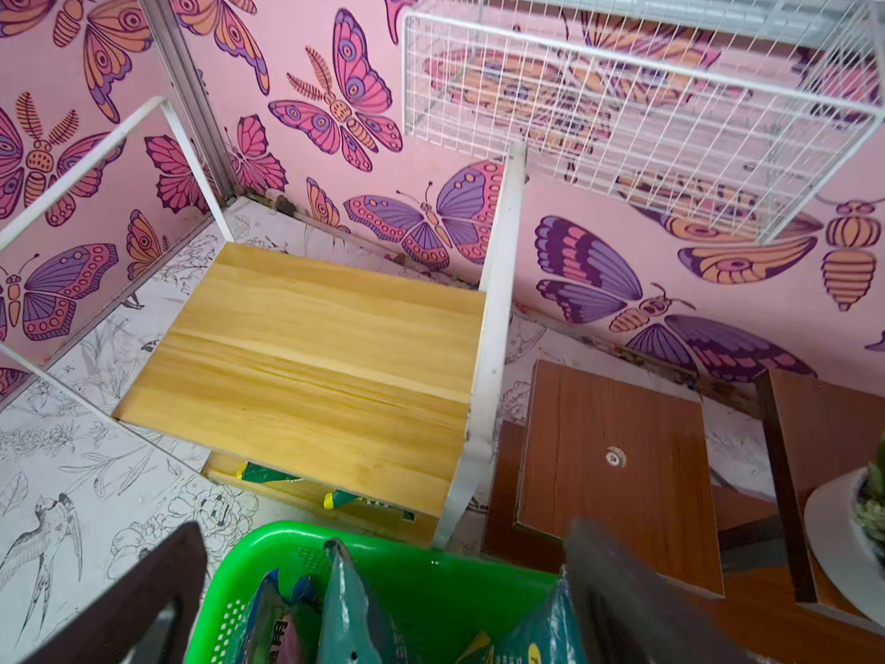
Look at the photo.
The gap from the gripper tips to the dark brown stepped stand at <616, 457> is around 32.0 centimetres.
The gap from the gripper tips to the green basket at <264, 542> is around 33.3 centimetres.
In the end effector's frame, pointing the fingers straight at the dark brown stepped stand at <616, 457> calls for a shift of 19.8 centimetres right and 16.0 centimetres down.
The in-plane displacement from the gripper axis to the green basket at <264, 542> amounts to 12.0 centimetres left and 25.2 centimetres down.
